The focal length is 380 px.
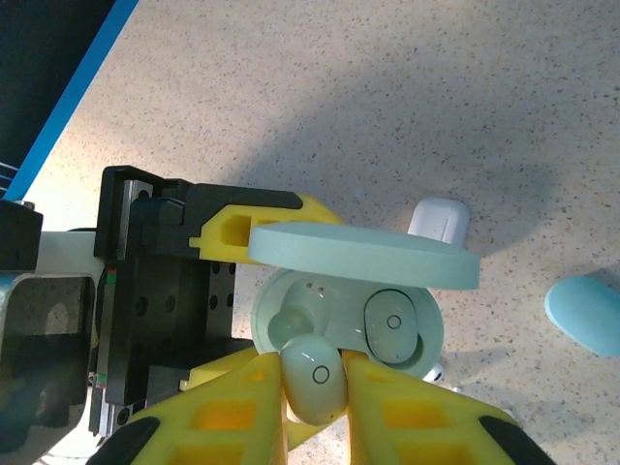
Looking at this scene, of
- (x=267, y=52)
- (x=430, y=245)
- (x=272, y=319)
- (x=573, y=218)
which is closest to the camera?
(x=430, y=245)

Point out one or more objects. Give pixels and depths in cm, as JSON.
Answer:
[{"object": "lid", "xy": [364, 256], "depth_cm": 7.9}, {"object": "teal case", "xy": [586, 315], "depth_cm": 25.0}, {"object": "white case", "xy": [439, 219], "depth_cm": 30.4}]

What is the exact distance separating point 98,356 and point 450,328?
0.26m

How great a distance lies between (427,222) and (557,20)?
0.693 feet

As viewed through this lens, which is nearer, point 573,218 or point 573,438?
point 573,438

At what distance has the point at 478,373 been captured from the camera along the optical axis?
290mm

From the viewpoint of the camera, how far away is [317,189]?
1.231ft

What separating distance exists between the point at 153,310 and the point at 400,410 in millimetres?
98

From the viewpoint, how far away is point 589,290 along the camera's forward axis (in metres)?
0.25

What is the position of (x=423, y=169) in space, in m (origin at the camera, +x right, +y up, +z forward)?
(0.101, 0.060, 0.340)

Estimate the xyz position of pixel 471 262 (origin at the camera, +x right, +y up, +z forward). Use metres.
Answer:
(0.035, -0.006, 0.083)

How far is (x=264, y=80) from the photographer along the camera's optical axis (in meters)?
0.43

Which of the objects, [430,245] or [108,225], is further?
[108,225]

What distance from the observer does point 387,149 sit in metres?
0.36

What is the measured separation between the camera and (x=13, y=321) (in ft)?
0.24

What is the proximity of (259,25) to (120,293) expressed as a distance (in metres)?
0.42

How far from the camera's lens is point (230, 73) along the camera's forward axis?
45.3 cm

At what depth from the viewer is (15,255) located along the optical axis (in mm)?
88
